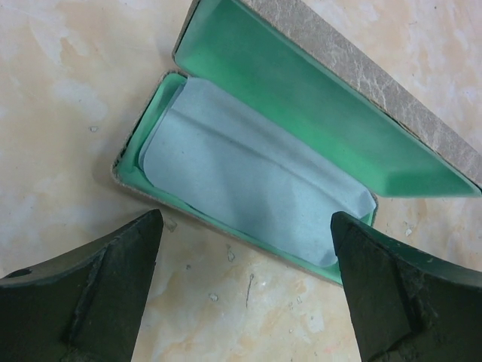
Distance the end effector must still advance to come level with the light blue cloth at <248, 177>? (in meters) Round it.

0.03 m

